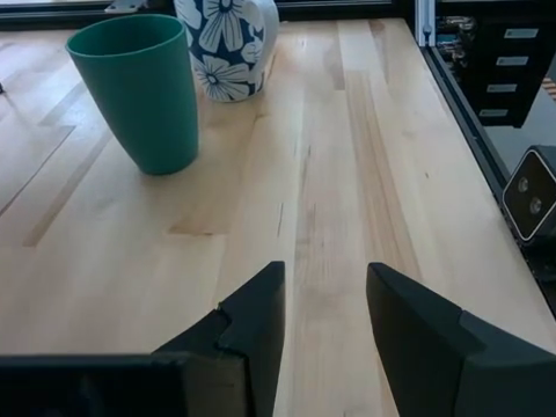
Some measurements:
Operator: Which has the lower depth value, pixel (482, 222) or pixel (379, 116)? Format: JSON
Robot: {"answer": "pixel (482, 222)"}
Operator: Say the depth of pixel (364, 21). [mm] Format: JSON
Robot: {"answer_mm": 543}
Operator: Give me the depth of pixel (101, 27). [mm] Format: JSON
Robot: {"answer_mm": 274}
Operator: camera to pixel (236, 37) distance pls
[mm] Format: JSON
Robot: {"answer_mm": 339}
